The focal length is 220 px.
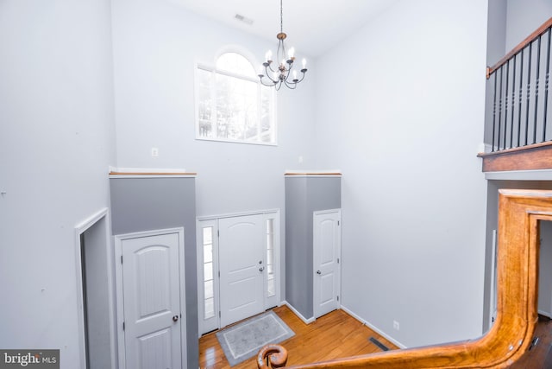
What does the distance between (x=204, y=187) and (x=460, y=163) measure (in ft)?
12.1

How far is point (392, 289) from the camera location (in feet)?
11.7

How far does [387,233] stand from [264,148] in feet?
8.79

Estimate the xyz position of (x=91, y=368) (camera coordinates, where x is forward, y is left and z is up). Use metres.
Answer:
(2.21, 1.87, -1.86)

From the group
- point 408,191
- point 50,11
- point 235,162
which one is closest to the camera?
point 50,11

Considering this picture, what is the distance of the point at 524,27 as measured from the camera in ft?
8.62

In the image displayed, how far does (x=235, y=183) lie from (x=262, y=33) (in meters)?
2.88

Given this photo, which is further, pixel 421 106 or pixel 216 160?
pixel 216 160

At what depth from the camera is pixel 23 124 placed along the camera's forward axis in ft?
3.29

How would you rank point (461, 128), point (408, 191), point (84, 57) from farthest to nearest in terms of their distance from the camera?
point (408, 191) > point (461, 128) > point (84, 57)

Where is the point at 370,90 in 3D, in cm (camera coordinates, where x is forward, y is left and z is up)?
(382, -165, 165)

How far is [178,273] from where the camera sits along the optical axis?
291 cm

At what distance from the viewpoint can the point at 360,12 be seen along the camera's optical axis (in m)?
3.63

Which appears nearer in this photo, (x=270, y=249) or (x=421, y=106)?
(x=421, y=106)

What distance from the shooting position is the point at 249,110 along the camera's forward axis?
434cm

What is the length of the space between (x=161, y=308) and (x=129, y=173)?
176 cm

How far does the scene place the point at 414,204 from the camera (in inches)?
128

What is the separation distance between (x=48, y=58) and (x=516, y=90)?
4.24 m

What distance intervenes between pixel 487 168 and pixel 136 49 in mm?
4844

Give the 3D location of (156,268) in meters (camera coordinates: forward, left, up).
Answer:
(2.77, 1.52, -1.06)

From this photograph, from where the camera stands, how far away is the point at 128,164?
316 cm

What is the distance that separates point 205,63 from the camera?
12.3 ft
